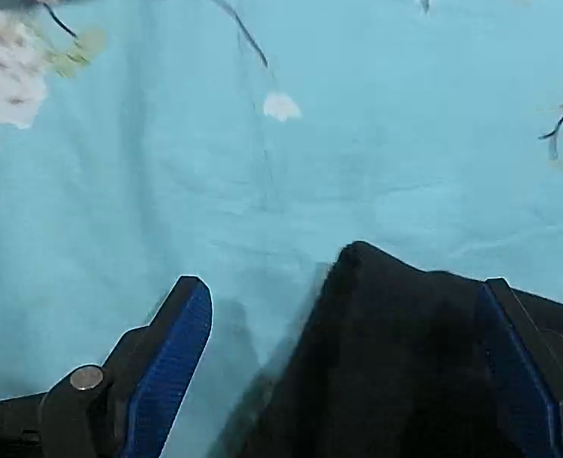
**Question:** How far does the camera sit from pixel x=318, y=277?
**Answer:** 15.6 cm.

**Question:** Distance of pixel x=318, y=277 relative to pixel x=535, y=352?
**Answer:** 8.4 cm.

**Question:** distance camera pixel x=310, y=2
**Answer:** 16.9 cm.

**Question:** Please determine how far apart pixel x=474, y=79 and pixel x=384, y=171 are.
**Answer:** 6.2 cm.

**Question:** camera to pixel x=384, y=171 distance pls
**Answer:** 16.6 cm.

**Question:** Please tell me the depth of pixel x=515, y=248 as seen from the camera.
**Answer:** 17.4 cm.

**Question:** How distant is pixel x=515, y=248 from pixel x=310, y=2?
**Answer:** 13.0 cm.

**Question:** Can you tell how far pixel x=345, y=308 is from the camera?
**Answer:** 14.5 cm.

